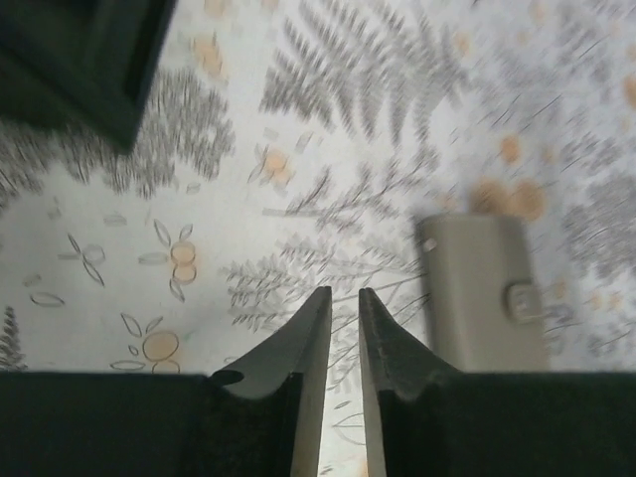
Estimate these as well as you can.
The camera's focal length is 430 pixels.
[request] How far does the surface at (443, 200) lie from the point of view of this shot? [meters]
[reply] 0.253 meters
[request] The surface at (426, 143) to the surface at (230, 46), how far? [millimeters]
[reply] 123 millimeters
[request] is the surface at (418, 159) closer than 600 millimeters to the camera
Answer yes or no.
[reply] yes
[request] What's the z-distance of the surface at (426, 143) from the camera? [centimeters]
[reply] 25.6 centimeters
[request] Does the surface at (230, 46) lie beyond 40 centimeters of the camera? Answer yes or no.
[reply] no
